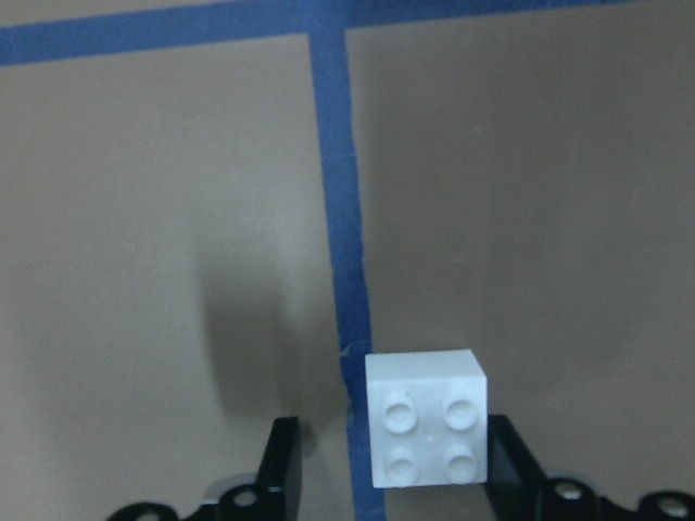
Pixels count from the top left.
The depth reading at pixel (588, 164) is fourteen centimetres.
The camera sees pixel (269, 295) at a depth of fifteen centimetres.
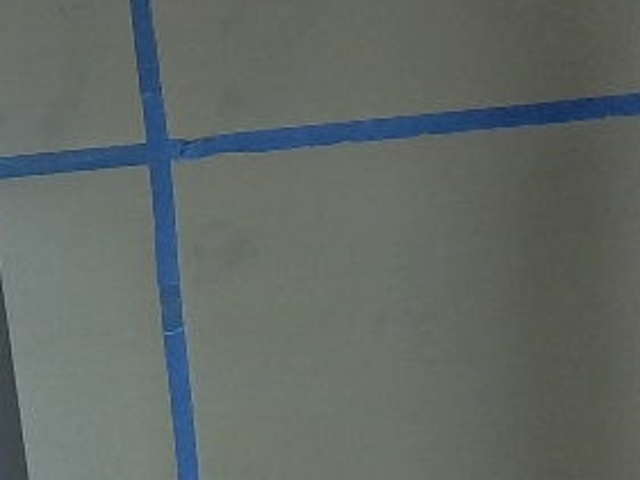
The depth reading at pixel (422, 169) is fifty-one centimetres.
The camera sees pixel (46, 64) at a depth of forty-eight centimetres.
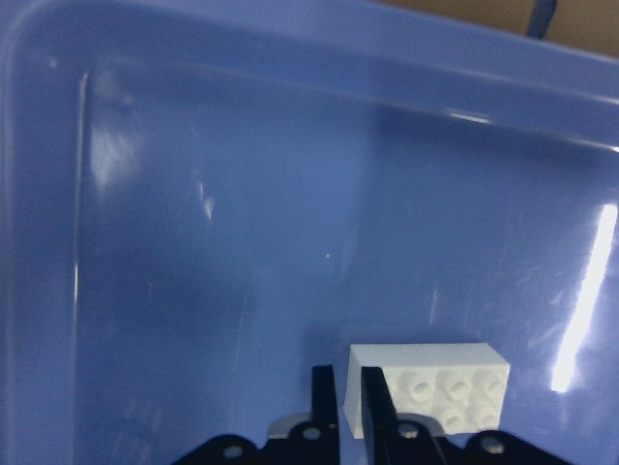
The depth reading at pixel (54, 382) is seventeen centimetres.
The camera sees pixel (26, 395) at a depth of sixteen centimetres.
